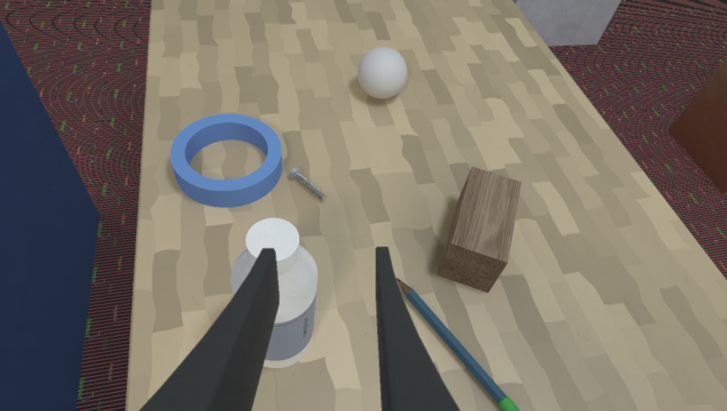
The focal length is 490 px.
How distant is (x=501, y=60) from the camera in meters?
0.649

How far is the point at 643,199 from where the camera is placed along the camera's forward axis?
51.5 centimetres

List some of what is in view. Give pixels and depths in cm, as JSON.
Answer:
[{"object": "block", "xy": [481, 230], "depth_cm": 40.0}, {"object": "bottle", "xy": [291, 287], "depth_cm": 28.8}, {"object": "pencil", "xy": [459, 349], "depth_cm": 37.6}, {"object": "ball", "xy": [382, 73], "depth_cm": 52.6}, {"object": "bolt", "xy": [297, 175], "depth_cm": 47.0}]

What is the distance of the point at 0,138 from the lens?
0.941 metres

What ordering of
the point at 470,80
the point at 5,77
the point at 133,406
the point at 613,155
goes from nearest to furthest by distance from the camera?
1. the point at 133,406
2. the point at 613,155
3. the point at 470,80
4. the point at 5,77

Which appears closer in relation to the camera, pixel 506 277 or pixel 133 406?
pixel 133 406

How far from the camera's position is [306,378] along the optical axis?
14.10 inches

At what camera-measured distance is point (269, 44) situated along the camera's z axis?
0.611m

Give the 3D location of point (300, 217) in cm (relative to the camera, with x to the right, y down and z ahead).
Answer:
(-5.8, 1.1, 45.0)

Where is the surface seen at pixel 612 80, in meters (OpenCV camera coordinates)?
(1.174, -0.588, 2.292)

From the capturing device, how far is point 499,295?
421 mm

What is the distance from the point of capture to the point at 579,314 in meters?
0.419

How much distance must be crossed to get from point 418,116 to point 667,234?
0.283 m

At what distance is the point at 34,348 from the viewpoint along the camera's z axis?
38.81 inches

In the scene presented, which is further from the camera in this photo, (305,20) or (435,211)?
(305,20)

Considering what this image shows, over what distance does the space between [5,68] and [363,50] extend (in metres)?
0.822

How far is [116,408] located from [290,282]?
3.720 feet

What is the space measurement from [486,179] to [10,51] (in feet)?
3.544
